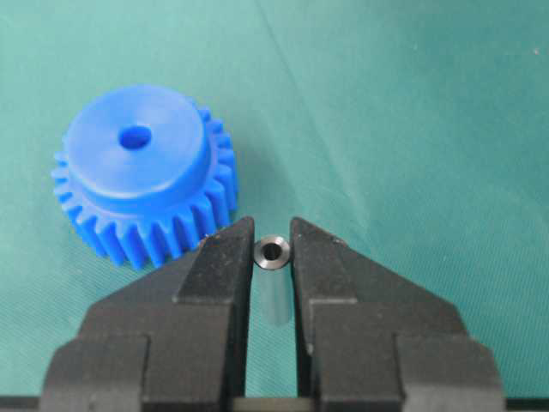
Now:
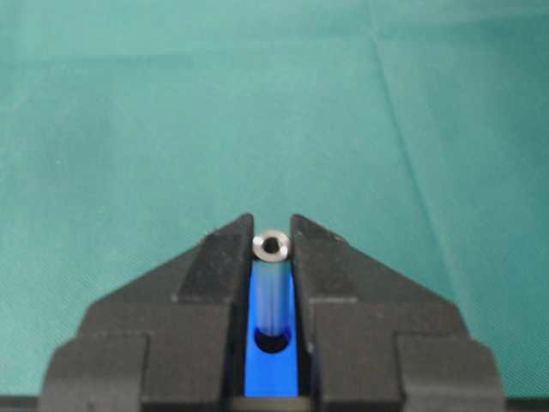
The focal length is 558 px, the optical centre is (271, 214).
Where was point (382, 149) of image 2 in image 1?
[246, 24]
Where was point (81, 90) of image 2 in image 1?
out of view
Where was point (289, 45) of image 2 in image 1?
out of view
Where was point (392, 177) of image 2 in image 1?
[256, 42]
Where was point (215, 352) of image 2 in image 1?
on the gripper
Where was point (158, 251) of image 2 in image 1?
[52, 126]
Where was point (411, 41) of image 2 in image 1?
out of view
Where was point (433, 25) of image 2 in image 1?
out of view
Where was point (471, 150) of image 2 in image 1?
[324, 14]
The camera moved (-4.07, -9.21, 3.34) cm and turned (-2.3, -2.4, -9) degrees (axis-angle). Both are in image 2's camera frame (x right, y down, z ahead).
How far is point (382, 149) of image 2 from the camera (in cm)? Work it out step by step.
Same point in image 1: (246, 24)
Lens distortion: small
With the camera's turn undone = (246, 24) rotated by (2.3, 2.4, 9) degrees = (301, -1)
Shift in y = -1 - 149 = -150 px
Pixels from centre = -1 - 214 = -215 px
Depth = (focal length · move down - pixels from centre · move ahead) / shift = (558 · (-9.21) - (-215) · 3.34) / (-150) = (-5139.18 - (-718.1)) / (-150) = -4421.08 / (-150) = 29.5 cm
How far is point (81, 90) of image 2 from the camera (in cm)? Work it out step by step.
Same point in image 1: out of view, so can't triangulate
Estimated depth ≈ 31.0 cm
